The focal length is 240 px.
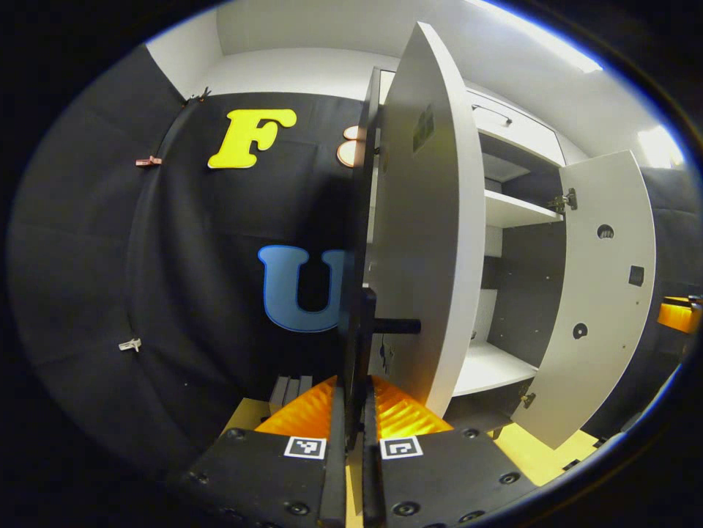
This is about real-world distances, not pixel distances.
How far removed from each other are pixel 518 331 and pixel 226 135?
1233mm

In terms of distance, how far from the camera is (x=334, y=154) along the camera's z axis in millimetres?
720

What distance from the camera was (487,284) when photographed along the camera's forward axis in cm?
68.6

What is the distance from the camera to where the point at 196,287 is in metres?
0.65

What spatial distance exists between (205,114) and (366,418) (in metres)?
1.10

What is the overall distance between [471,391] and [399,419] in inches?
18.21

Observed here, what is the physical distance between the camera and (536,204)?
0.50m

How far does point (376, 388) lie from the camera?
0.11 m

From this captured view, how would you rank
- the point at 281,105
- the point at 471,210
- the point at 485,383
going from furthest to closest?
1. the point at 281,105
2. the point at 485,383
3. the point at 471,210

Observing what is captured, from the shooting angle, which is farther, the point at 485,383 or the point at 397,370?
the point at 485,383

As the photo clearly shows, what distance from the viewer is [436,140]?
0.402ft

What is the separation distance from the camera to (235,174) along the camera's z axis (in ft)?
2.19

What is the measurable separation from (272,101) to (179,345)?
1.11 meters

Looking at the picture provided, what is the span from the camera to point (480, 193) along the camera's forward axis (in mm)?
98

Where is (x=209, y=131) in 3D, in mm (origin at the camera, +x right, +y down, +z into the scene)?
(-534, -572, 629)

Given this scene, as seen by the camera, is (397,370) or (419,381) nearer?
(419,381)

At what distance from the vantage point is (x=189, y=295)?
64.7 cm

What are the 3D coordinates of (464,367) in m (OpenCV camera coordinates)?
(0.300, 0.309, 0.512)

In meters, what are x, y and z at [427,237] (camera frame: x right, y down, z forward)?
(0.046, -0.018, 0.137)

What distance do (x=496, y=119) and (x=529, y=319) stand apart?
23.46 inches

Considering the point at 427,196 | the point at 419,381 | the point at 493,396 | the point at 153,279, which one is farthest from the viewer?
the point at 153,279

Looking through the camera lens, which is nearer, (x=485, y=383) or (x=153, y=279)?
(x=485, y=383)

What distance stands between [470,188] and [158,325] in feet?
3.13
